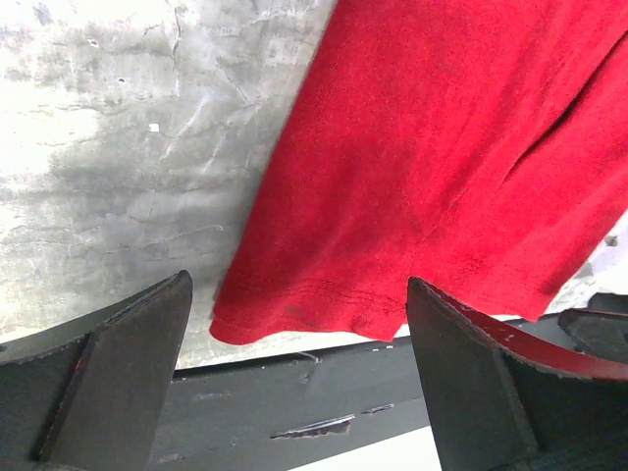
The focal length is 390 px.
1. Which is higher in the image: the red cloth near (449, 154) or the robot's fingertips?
The red cloth near (449, 154).
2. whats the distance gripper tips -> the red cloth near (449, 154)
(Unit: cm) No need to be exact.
Roughly 9 cm.
